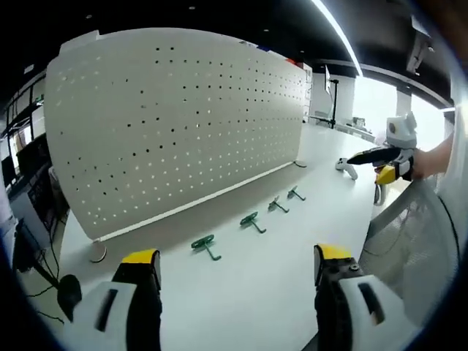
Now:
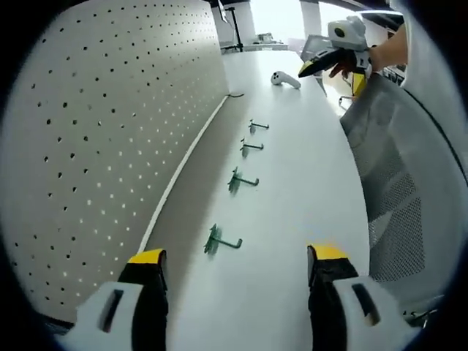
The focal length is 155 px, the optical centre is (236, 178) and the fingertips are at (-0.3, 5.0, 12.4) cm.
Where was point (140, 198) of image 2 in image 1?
[180, 188]
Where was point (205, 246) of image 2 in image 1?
[195, 243]
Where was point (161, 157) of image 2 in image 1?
[212, 176]
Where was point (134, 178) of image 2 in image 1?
[185, 174]
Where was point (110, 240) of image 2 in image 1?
[143, 194]
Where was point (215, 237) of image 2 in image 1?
[206, 244]
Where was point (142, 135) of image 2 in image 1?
[208, 152]
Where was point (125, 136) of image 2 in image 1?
[197, 146]
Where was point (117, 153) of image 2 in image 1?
[185, 152]
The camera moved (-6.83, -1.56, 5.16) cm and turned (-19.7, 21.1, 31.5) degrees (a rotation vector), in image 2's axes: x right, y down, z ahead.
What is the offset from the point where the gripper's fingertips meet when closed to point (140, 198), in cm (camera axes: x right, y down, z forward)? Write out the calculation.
In image 1: (180, 188)
Lens distortion: too large to triangulate
Depth ≈ 20.5 cm
Right of the camera ≈ -14.9 cm
Down from the camera ≈ 3.1 cm
From the fingertips = (right, down, depth) − fingertips = (-14.9, 3.1, 20.5) − (-0.3, 5.0, 12.4) = (-14.6, -1.9, 8.1) cm
Would closing now pinch that exact spot? no
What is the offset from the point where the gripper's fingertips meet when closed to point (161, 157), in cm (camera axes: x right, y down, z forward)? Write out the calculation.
In image 1: (212, 176)
Lens distortion: too large to triangulate
Depth ≈ 24.6 cm
Right of the camera ≈ -12.9 cm
Down from the camera ≈ -3.6 cm
From the fingertips = (right, down, depth) − fingertips = (-12.9, -3.6, 24.6) − (-0.3, 5.0, 12.4) = (-12.6, -8.6, 12.2) cm
Would closing now pinch that exact spot? no
